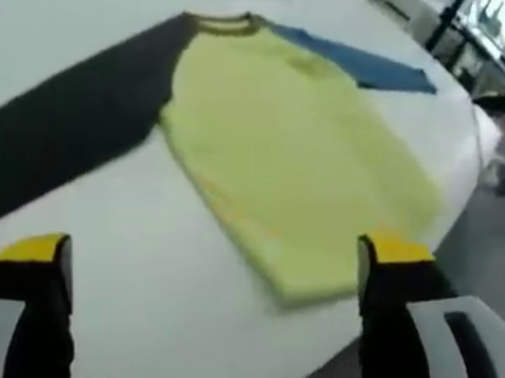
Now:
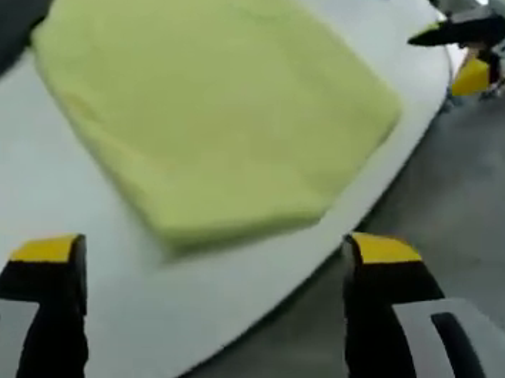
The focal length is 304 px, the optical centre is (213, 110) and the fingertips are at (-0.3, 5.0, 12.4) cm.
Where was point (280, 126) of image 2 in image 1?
[354, 214]
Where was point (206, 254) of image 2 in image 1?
[306, 309]
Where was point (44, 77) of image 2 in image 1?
[177, 157]
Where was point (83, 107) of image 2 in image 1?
[215, 190]
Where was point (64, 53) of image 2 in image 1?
[191, 134]
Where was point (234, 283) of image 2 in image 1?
[319, 329]
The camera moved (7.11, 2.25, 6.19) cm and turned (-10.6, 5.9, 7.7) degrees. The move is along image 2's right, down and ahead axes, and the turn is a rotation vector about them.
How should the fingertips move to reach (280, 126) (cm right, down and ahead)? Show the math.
Same point in image 1: (354, 214)
Lens distortion: too large to triangulate
Depth ≈ 22.9 cm
Right of the camera ≈ 5.2 cm
Down from the camera ≈ 1.2 cm
Offset = (right, down, depth) − fingertips = (5.2, 1.2, 22.9) − (-0.3, 5.0, 12.4) = (5.5, -3.8, 10.5) cm
Would closing now pinch that exact spot? no
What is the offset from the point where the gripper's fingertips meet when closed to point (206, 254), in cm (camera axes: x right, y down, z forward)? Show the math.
Same point in image 1: (306, 309)
Lens distortion: too large to triangulate
Depth ≈ 16.0 cm
Right of the camera ≈ -0.4 cm
Down from the camera ≈ 8.2 cm
Offset = (right, down, depth) − fingertips = (-0.4, 8.2, 16.0) − (-0.3, 5.0, 12.4) = (-0.1, 3.2, 3.6) cm
Would closing now pinch that exact spot? no
